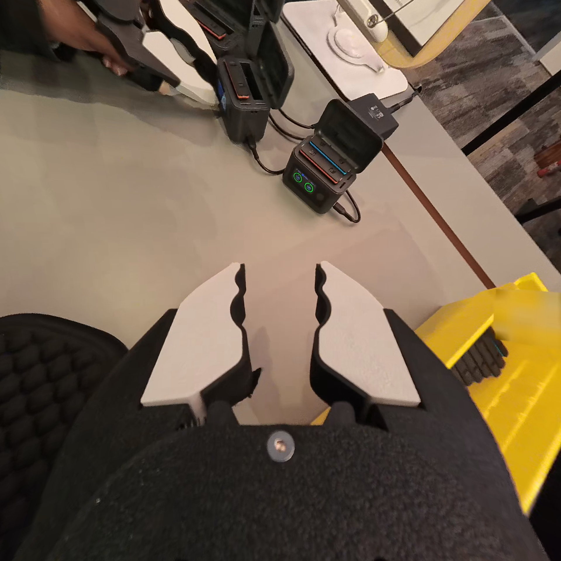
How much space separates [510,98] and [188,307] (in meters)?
3.182

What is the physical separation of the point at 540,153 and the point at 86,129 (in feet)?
9.155

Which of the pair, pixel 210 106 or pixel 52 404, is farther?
pixel 210 106

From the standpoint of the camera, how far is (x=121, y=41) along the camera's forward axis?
210mm

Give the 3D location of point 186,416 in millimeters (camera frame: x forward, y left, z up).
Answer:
(61, 24, -35)

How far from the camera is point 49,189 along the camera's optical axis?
0.759ft

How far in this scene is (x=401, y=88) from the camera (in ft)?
1.425

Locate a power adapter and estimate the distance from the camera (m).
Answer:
(373, 115), 0.354 m

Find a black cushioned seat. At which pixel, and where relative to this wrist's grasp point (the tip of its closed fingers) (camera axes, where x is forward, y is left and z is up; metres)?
(45, 379), offset (0.034, 0.177, -0.083)

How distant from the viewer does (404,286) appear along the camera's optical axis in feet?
1.044

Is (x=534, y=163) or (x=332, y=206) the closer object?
(x=332, y=206)

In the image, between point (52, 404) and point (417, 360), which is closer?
point (417, 360)

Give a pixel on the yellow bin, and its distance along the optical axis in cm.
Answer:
[516, 410], 22.4 cm

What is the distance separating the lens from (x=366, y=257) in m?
0.314

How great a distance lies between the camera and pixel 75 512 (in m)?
0.044

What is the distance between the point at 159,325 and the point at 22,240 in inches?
9.32

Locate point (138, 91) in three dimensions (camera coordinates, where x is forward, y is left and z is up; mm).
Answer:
(287, 173, 230)

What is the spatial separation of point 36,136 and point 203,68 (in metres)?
0.196

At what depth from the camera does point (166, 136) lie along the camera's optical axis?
0.281 m

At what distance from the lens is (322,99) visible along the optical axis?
1.223 feet
